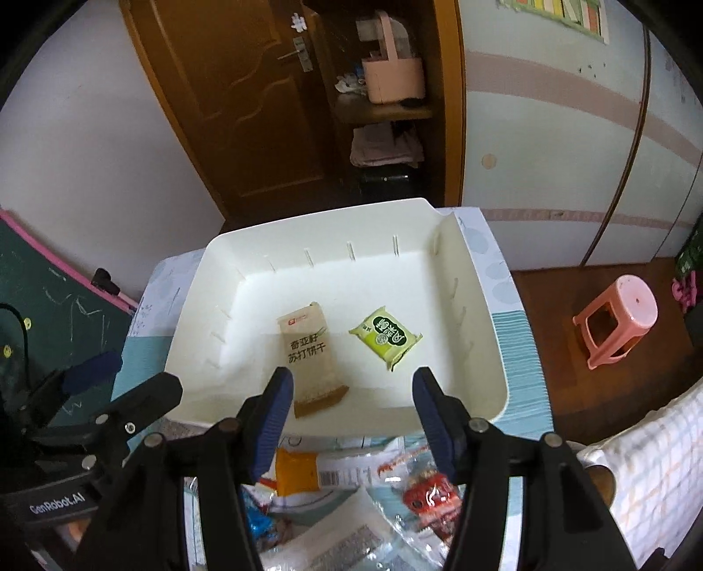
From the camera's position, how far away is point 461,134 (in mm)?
572

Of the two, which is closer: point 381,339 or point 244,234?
point 381,339

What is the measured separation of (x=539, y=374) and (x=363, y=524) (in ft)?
0.775

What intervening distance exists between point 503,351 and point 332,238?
251 millimetres

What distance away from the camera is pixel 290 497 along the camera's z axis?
220 millimetres

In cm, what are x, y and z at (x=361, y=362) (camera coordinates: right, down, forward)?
(1.0, 6.6, 29.3)

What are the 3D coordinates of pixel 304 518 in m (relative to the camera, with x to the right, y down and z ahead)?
(-0.048, 0.219, 0.206)

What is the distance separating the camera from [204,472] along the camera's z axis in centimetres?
5.4

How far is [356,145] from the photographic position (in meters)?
0.992

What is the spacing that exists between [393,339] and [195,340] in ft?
0.758

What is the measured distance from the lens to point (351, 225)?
0.324 meters

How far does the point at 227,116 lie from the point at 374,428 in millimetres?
1501

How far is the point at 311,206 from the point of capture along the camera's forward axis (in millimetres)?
1550

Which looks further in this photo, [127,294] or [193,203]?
[193,203]

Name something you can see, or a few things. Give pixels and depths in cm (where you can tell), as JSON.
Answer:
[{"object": "orange pack", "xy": [297, 477], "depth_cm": 21.7}, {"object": "white plastic bin", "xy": [479, 281], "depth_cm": 21.3}, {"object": "pink stool", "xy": [635, 301]}, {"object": "small green snack pack", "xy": [387, 337], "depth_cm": 28.4}, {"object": "red pack", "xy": [429, 494], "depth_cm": 17.6}, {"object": "tan cracker pack", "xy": [310, 352], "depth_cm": 29.3}]

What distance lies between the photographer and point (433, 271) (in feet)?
1.106

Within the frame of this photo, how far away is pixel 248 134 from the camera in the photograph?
3.746 feet

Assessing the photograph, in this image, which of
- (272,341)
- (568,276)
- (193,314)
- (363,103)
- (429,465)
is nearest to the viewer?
(429,465)
